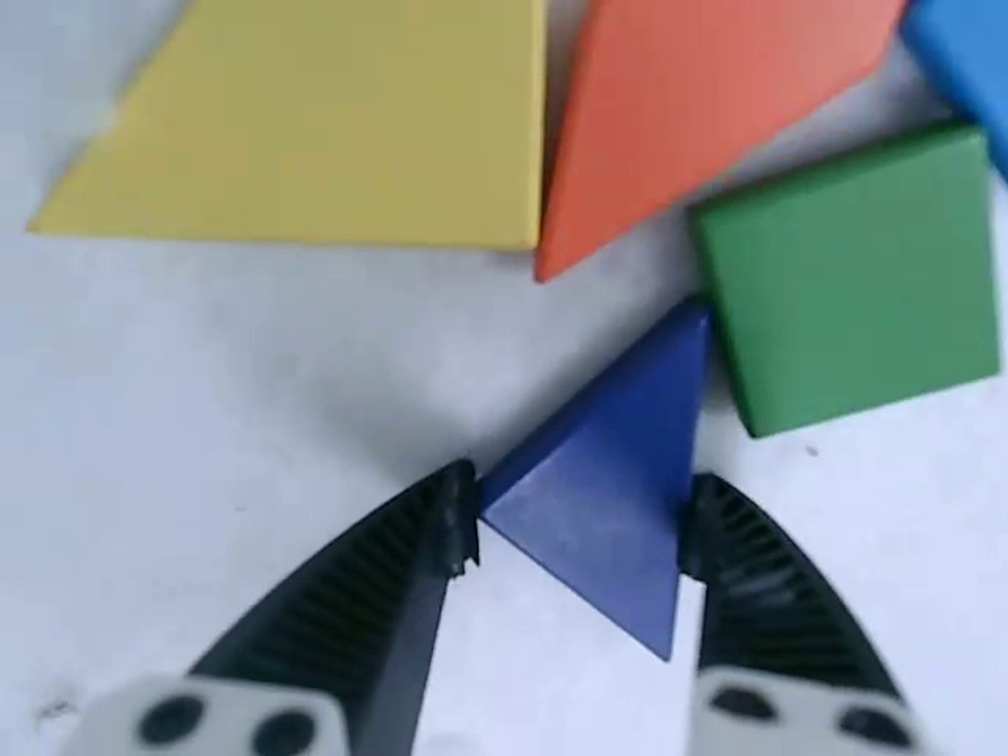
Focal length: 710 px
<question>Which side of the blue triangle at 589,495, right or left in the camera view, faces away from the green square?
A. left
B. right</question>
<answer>A. left</answer>
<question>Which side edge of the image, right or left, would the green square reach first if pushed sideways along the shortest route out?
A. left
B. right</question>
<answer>B. right</answer>
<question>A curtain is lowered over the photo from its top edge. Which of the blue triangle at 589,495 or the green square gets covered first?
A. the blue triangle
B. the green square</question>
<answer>B. the green square</answer>
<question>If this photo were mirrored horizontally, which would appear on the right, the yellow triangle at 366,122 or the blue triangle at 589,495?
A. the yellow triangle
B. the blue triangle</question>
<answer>A. the yellow triangle</answer>
